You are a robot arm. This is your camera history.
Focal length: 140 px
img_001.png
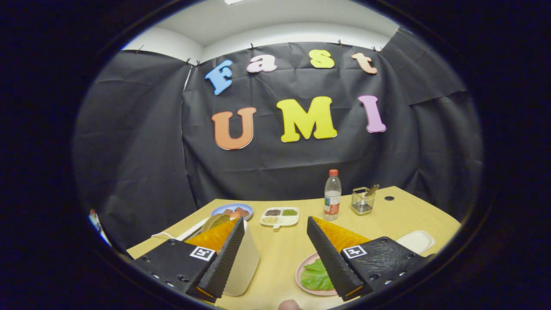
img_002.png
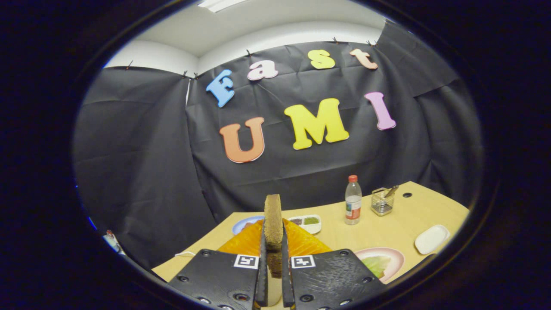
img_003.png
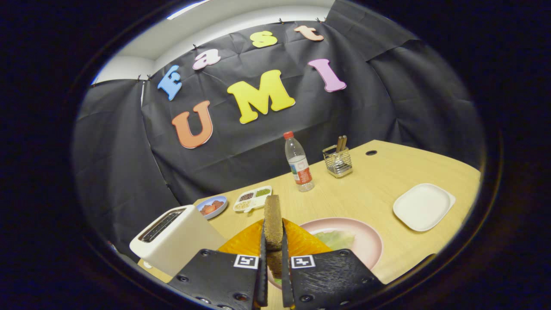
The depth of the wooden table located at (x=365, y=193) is 31.2 cm.
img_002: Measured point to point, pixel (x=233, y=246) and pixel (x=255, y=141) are 82.3 cm apart.
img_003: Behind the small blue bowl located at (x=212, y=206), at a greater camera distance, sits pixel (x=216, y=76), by 18.7 cm.
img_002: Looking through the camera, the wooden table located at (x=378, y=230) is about 32.4 cm away.
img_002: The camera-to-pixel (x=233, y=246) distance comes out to 7.8 cm.
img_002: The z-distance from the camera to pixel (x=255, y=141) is 87.1 cm.
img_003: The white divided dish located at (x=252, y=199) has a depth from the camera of 50.5 cm.
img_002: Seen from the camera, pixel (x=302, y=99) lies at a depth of 81.4 cm.
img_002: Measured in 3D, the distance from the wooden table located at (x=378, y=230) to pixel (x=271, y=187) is 67.3 cm.
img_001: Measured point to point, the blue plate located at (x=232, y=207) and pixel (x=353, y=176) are 77.0 cm apart.
